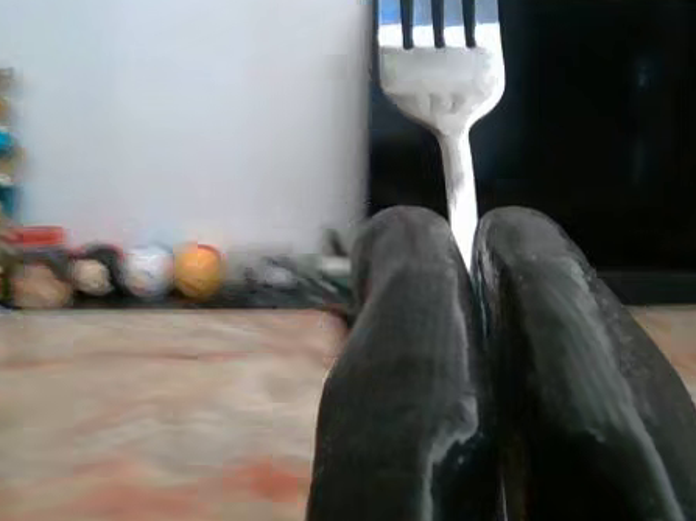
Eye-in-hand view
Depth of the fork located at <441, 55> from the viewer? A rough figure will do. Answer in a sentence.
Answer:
As far as I can tell, the fork located at <441, 55> is 12cm from the camera.
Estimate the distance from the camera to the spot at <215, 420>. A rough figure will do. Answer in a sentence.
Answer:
From the lens, the spot at <215, 420> is about 51cm away.
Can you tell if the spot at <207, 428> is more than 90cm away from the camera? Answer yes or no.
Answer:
no
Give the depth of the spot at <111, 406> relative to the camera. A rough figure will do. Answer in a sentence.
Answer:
The depth at the spot at <111, 406> is 53cm.
